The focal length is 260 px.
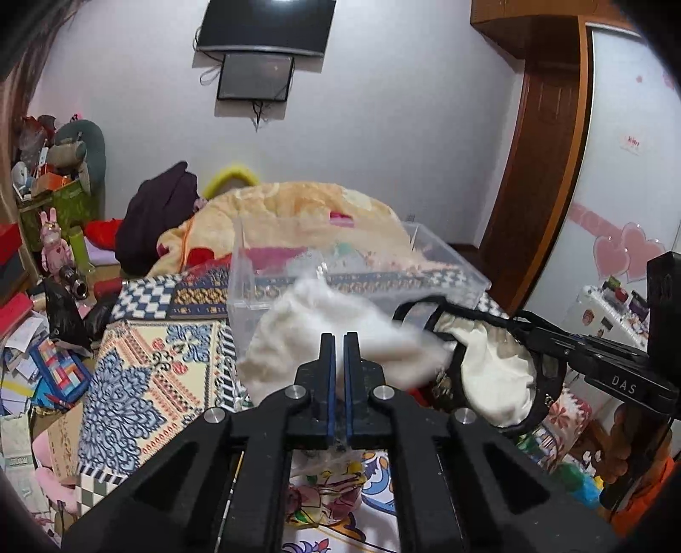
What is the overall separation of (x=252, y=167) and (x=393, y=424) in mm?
1600

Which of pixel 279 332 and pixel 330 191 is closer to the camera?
pixel 279 332

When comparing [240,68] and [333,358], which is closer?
[333,358]

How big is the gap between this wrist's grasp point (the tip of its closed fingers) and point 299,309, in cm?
3.4

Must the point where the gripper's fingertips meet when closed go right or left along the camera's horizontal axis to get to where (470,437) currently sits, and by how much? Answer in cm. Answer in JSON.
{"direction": "right", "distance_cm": 3.5}

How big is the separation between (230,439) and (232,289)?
0.444 ft

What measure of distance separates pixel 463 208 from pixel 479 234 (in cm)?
38.1

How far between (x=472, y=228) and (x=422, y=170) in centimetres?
89.1

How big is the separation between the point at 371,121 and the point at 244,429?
1.747 metres

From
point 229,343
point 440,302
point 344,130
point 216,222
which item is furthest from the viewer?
point 344,130

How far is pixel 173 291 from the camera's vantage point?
27.4 cm

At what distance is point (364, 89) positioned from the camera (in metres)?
1.327

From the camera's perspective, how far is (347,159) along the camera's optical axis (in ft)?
5.131

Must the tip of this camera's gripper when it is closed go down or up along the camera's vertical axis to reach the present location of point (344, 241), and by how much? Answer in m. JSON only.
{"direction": "up", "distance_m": 0.080}

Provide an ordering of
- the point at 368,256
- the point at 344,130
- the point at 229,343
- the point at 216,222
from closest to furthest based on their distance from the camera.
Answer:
the point at 229,343
the point at 368,256
the point at 216,222
the point at 344,130

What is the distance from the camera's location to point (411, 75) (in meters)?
1.325

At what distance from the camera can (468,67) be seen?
53.29 inches

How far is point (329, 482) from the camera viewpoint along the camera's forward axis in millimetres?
123

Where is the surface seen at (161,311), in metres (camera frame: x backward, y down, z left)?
(-0.245, 0.042, 0.203)

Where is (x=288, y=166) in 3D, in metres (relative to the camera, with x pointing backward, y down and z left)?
(-1.477, -0.654, 0.320)

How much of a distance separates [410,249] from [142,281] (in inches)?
15.46

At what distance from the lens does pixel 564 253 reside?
39.26 inches

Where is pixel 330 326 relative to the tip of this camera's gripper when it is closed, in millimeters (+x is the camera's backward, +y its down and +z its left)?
(-16, -6, 6)

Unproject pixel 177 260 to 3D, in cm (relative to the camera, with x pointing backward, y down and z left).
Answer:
(-53.1, -3.3, 38.5)

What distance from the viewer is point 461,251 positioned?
7.633 feet

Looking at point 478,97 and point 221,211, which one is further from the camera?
point 478,97

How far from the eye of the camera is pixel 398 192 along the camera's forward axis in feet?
5.950
